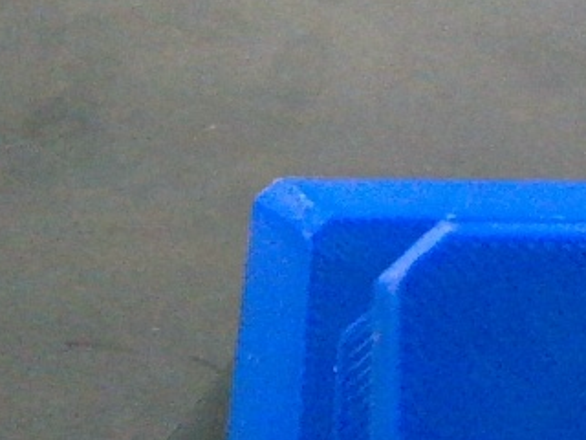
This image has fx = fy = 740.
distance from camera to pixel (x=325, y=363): 6.6 centimeters.
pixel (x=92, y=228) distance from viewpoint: 50.8 centimeters.
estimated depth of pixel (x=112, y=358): 40.7 centimeters.
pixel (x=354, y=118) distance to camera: 63.0 centimeters.
